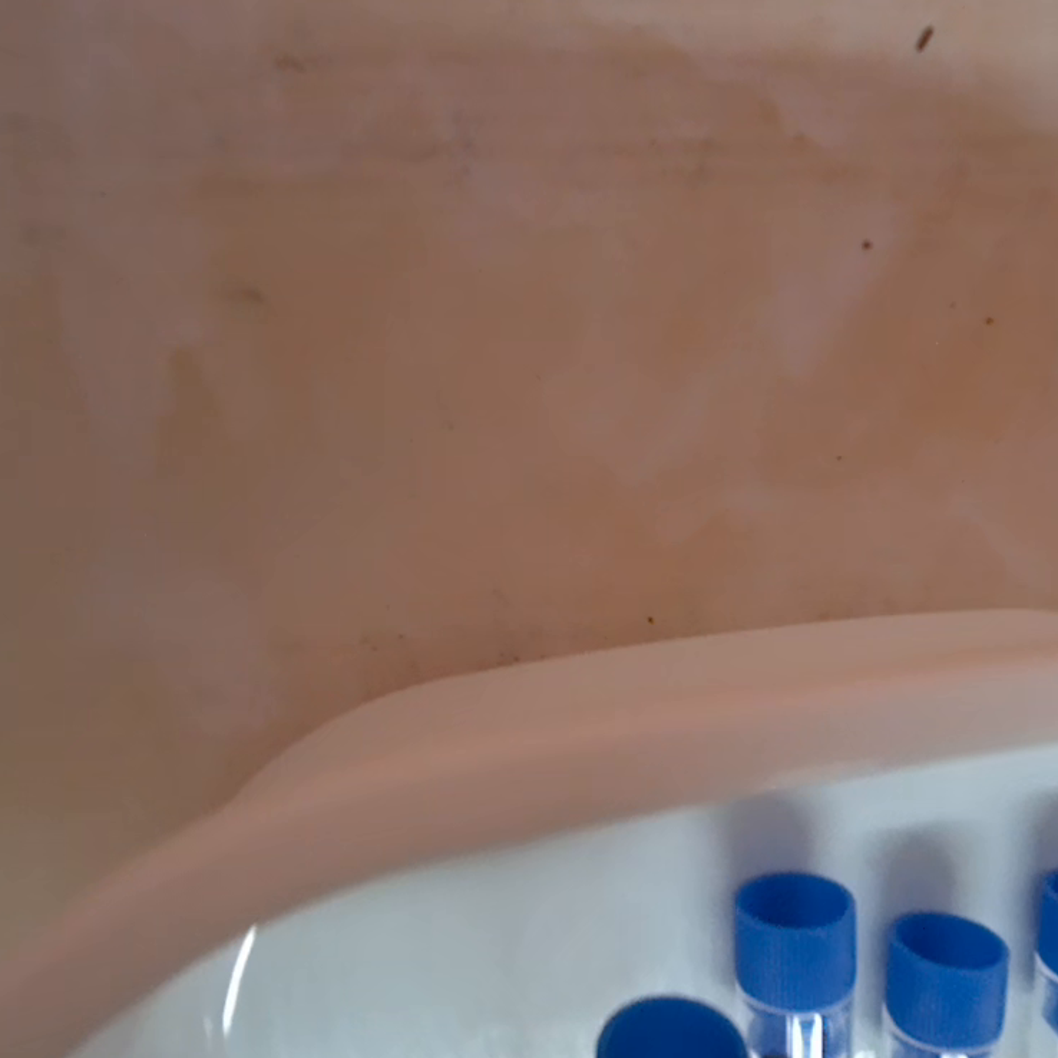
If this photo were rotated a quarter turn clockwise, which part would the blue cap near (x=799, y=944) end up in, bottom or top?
Bottom.

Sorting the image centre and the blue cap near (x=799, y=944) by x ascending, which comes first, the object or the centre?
The centre.

